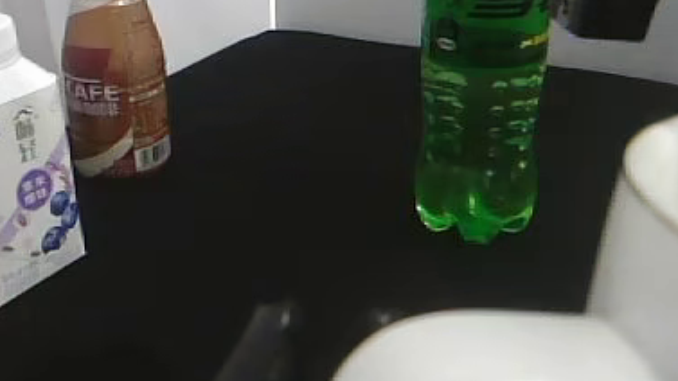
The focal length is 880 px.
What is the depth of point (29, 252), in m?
0.41
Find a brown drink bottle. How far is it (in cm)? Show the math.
Position in the image: (114, 38)
Opposite edges: (63, 37), (156, 31)
Apparent size = sqrt((156 - 63)**2 + (37 - 31)**2) = 93 px
Real size ~ 5.2 cm
Distance = focal length * real size / apparent size = 880 * 5.2 / 93 = 49.2 cm
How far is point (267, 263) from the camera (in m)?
0.47
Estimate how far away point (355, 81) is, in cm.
72.8
